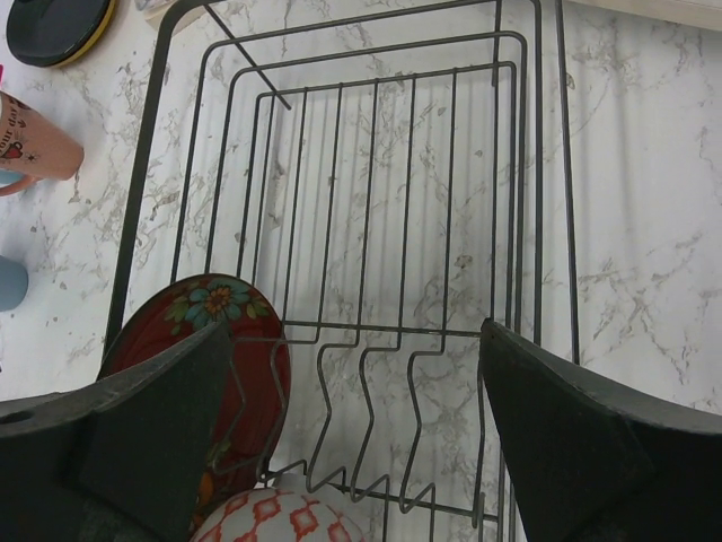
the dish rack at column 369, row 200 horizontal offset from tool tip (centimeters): 1.1 right
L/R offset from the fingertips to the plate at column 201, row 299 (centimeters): 9.3 left
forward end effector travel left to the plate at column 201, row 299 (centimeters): 7.9
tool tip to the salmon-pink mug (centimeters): 42.7
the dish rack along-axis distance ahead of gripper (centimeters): 18.8
